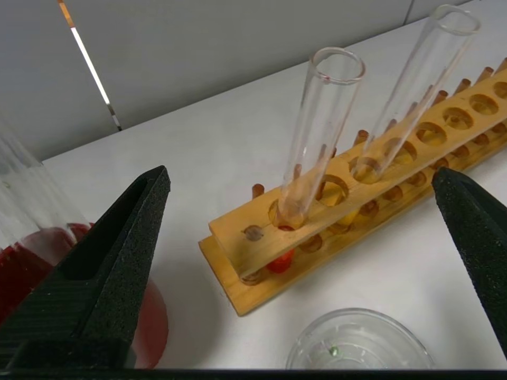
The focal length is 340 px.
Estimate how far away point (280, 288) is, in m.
0.250
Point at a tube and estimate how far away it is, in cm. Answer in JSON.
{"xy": [451, 27], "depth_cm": 12.8}
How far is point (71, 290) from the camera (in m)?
0.071
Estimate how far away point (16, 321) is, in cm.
6.5
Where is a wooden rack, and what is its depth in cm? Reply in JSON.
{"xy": [475, 122], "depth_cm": 24.6}
